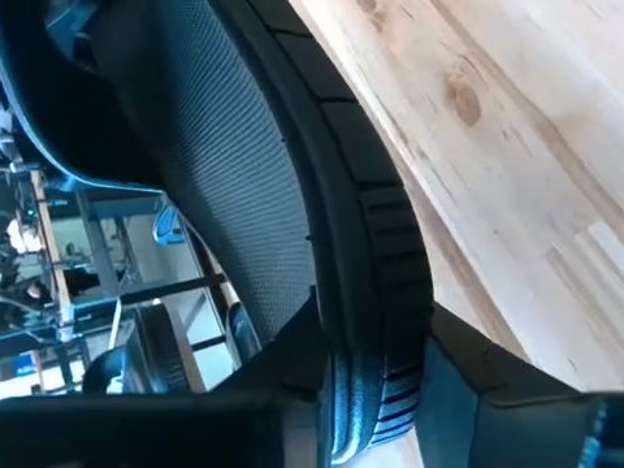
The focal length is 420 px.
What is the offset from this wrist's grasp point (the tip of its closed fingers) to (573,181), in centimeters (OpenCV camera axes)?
(12.8, -4.9, 11.5)

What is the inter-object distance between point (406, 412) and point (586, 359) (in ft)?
0.659

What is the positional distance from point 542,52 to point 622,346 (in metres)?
0.167

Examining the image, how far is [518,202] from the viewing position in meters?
0.251

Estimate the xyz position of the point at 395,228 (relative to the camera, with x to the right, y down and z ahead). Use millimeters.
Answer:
(17, -1, 83)

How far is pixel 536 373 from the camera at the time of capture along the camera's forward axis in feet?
0.202

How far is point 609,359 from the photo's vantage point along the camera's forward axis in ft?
0.725

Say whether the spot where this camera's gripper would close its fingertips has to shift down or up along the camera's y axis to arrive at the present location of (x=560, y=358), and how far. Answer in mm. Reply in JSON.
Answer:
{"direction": "down", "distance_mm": 55}

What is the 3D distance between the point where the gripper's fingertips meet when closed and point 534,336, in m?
0.196

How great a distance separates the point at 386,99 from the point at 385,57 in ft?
0.101

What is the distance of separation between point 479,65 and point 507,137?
0.050 metres

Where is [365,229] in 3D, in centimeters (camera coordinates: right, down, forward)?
(1.1, -0.1, 8.1)

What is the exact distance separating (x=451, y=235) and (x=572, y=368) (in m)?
0.111

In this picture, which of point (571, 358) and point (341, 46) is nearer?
point (571, 358)

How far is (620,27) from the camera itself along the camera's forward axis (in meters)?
0.195

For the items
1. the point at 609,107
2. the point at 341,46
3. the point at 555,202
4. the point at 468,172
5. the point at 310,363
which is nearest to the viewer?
the point at 310,363

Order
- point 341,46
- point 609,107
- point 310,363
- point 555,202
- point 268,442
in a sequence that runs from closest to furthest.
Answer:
point 268,442 < point 310,363 < point 609,107 < point 555,202 < point 341,46

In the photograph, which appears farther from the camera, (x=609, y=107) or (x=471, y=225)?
(x=471, y=225)

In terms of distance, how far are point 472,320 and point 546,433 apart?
269 mm

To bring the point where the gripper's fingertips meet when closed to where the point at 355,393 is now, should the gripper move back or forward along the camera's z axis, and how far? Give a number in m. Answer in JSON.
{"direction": "back", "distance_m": 0.029}

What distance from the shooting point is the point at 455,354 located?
68 millimetres

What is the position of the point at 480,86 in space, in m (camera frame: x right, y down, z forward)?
(0.107, -0.093, 0.260)

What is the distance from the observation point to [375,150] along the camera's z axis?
0.285ft

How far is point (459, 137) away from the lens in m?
0.278

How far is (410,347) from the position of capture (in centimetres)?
8.2

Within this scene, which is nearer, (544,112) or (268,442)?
(268,442)

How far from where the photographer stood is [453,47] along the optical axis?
27.2cm
